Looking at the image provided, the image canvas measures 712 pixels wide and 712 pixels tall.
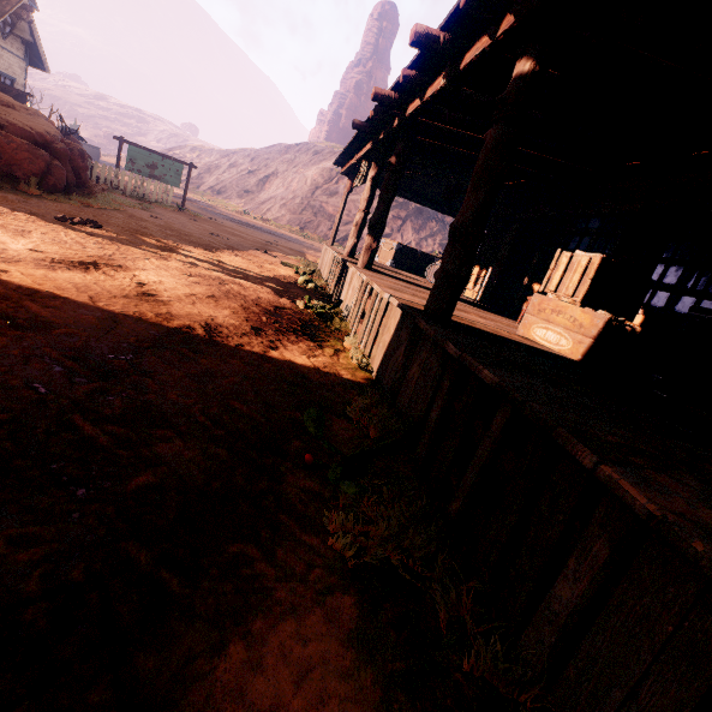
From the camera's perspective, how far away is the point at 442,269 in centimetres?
362

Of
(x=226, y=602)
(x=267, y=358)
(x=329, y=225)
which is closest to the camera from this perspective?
(x=226, y=602)

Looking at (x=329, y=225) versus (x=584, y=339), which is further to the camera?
(x=329, y=225)

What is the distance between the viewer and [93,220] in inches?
328

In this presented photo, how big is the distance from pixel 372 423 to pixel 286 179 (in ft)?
183

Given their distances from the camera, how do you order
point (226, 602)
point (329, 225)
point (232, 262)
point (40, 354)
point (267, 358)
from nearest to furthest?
point (226, 602) → point (40, 354) → point (267, 358) → point (232, 262) → point (329, 225)

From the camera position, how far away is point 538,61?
3096 mm

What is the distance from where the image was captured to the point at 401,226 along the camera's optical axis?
43.3 metres

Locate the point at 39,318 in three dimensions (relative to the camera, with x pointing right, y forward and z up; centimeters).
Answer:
(-267, 324, 32)

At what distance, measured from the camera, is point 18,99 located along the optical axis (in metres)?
21.2

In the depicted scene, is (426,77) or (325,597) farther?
(426,77)

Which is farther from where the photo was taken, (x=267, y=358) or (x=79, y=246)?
(x=79, y=246)

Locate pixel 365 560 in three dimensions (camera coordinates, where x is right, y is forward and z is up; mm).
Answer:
(46, 1889, -986)

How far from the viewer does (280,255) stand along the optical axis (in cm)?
1460

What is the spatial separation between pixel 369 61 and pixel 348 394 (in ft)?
285

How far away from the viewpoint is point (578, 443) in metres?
1.58

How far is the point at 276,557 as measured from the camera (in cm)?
178

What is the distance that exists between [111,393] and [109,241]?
18.7 feet

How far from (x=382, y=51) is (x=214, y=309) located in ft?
286

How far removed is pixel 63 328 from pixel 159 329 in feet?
2.62

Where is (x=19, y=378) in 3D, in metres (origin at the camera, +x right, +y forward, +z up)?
(-2.09, 2.41, -0.14)

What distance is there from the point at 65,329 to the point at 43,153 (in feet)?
31.3

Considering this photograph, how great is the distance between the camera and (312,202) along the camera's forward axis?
148 ft
